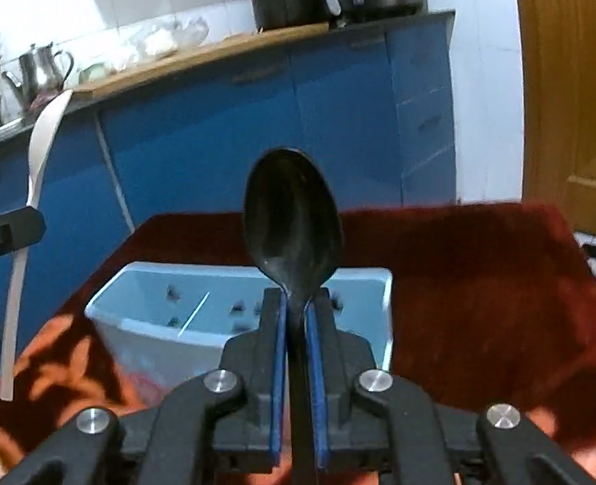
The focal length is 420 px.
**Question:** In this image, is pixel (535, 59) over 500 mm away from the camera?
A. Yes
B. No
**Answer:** A

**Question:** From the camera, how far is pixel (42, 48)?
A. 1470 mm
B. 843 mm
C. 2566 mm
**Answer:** B

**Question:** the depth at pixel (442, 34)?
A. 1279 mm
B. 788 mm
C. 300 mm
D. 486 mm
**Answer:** A

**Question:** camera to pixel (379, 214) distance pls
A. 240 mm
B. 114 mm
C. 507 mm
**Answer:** C

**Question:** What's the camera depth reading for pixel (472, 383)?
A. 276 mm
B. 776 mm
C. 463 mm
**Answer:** A

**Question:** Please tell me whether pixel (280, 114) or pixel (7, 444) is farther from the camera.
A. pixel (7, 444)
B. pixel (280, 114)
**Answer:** B

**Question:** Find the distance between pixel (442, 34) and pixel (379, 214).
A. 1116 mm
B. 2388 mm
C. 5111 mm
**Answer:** A

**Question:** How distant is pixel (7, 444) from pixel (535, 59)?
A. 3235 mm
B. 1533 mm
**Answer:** B

